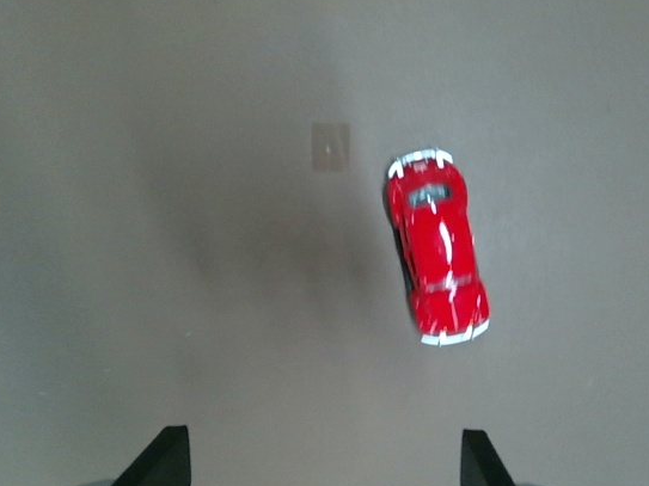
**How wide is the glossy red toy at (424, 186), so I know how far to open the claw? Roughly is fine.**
approximately 4 centimeters

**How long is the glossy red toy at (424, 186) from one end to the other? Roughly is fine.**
approximately 12 centimeters

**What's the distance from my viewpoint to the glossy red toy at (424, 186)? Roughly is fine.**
approximately 26 centimeters

